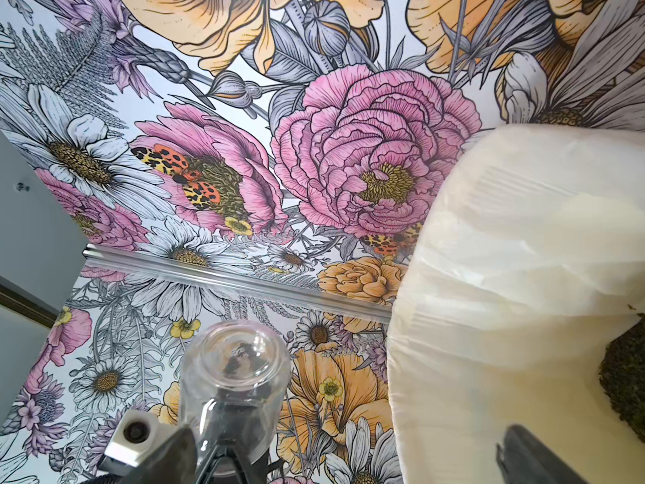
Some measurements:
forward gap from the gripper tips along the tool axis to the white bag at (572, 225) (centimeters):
19.5
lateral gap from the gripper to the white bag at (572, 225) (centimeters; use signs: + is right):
+19.5
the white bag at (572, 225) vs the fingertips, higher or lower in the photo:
higher
